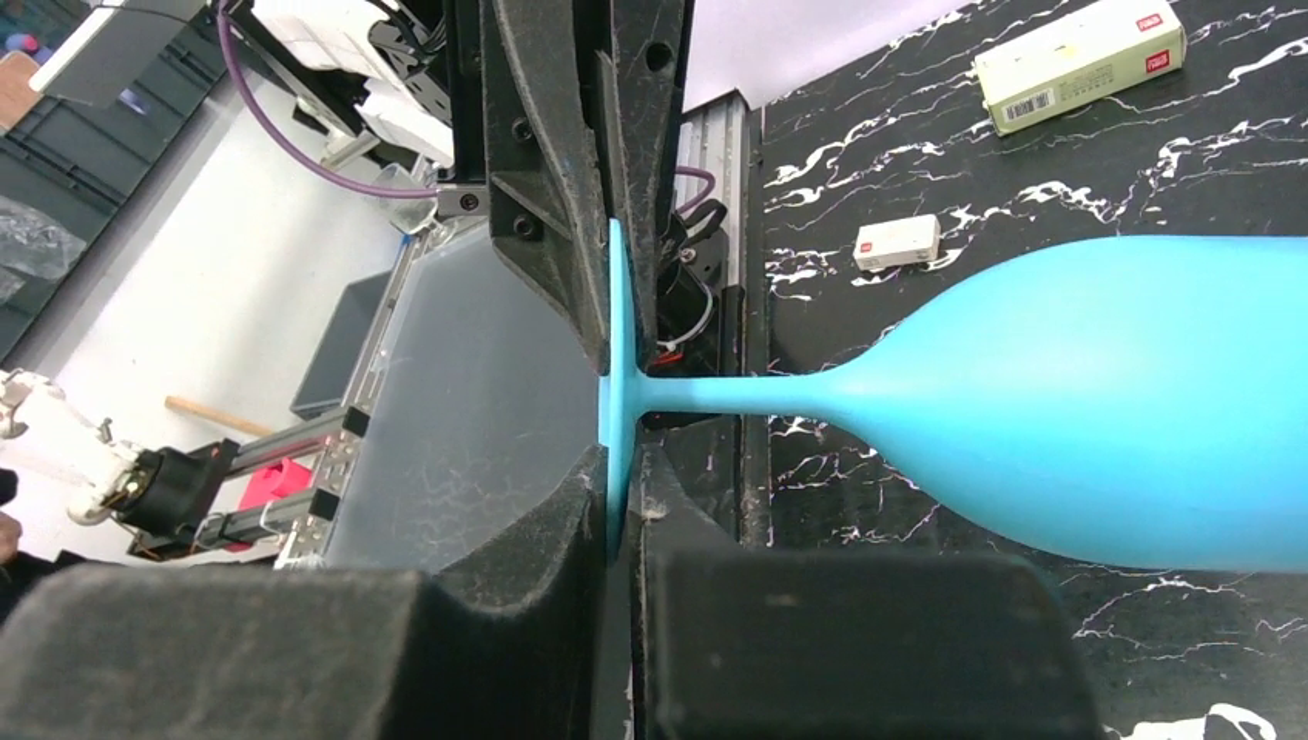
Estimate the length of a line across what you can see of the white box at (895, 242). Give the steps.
Physical size ≈ 5.7 cm
Endpoints: (855, 250), (938, 235)
Apparent size = √((938 - 855)² + (250 - 235)²) = 84 px
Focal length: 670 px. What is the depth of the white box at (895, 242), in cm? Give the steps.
Distance from the camera = focal length × physical size / apparent size = 670 × 5.7 / 84 = 45.5 cm
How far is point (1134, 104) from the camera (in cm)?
43.8
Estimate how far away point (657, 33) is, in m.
0.173
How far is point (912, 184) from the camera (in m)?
0.513
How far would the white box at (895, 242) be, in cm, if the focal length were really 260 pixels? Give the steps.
Distance from the camera = focal length × physical size / apparent size = 260 × 5.7 / 84 = 17.6 cm
